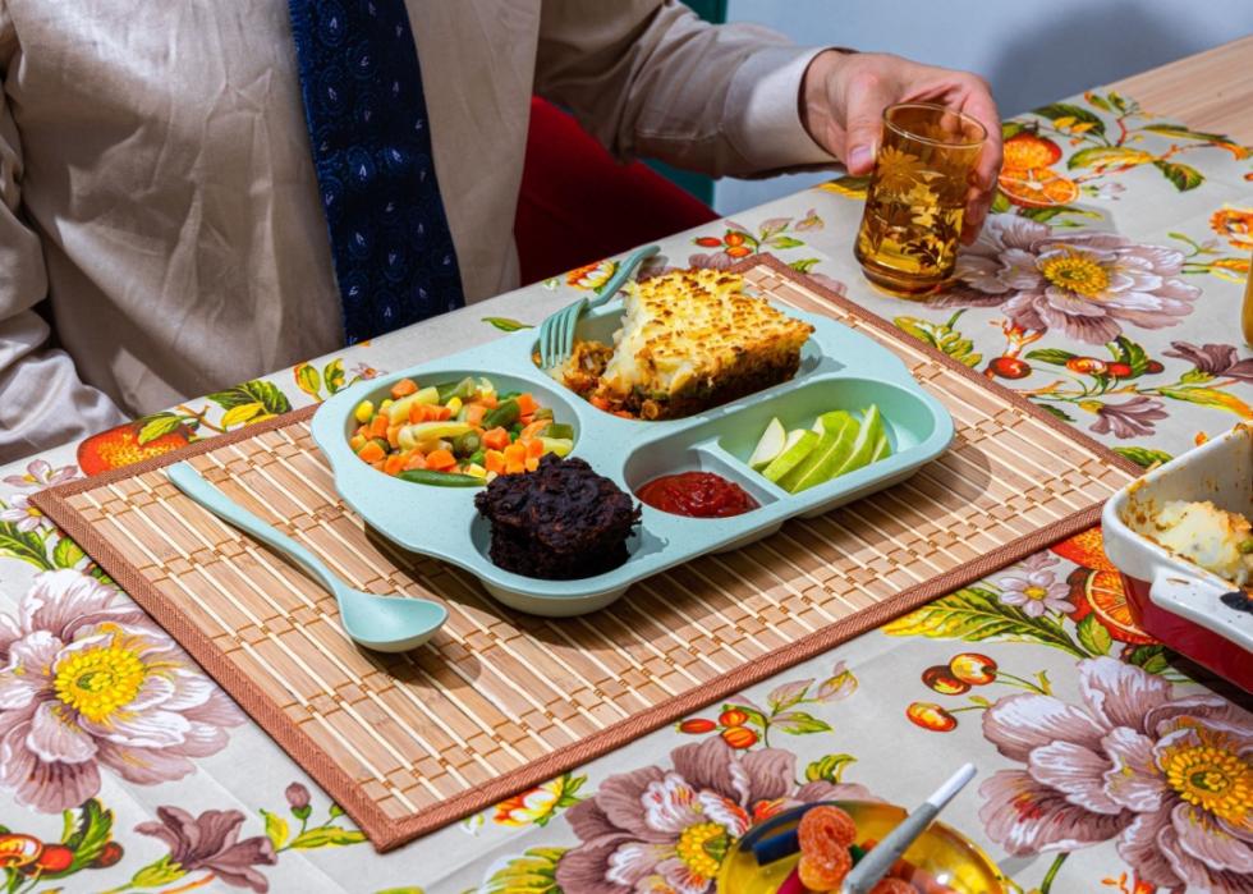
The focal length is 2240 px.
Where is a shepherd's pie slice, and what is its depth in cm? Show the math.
Pixel: (694, 347)
Edge pixels: (574, 362), (812, 326)
Span in pixels = √((812 - 574)² + (362 - 326)²) = 241 px
Actual span ≈ 11.1 cm
Depth = focal length × actual span / span in pixels = 2240 × 11.1 / 241 = 103.2 cm
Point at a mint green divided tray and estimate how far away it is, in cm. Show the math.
Pixel: (639, 455)
Edge pixels: (343, 496), (951, 420)
Span in pixels = √((951 - 343)² + (496 - 420)²) = 613 px
Actual span ≈ 27.3 cm
Depth = focal length × actual span / span in pixels = 2240 × 27.3 / 613 = 99.8 cm
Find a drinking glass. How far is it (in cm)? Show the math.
Pixel: (917, 197)
Edge pixels: (896, 294), (937, 105)
Span in pixels = √((937 - 896)² + (294 - 105)²) = 193 px
Actual span ≈ 10.0 cm
Depth = focal length × actual span / span in pixels = 2240 × 10.0 / 193 = 116.1 cm
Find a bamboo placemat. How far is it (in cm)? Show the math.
Pixel: (564, 665)
Edge pixels: (188, 650), (1132, 473)
Span in pixels = √((1132 - 188)² + (650 - 473)²) = 960 px
Actual span ≈ 39.9 cm
Depth = focal length × actual span / span in pixels = 2240 × 39.9 / 960 = 93.1 cm
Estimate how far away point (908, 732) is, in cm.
88.0
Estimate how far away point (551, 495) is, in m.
0.911
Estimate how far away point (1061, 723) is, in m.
0.889
